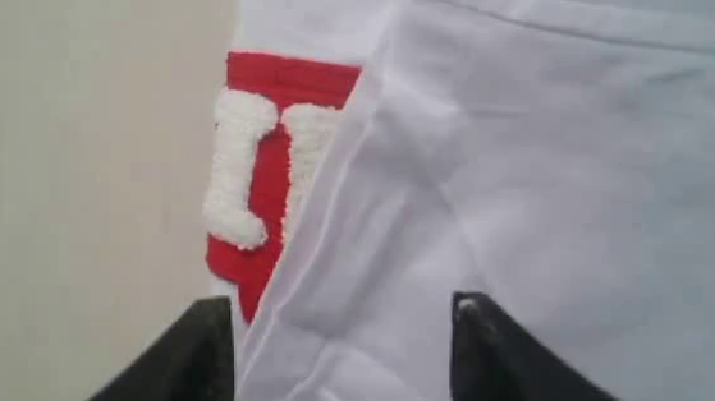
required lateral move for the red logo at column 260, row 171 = Left.
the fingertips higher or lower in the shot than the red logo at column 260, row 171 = Lower.
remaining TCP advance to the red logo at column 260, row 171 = 6.6 cm.
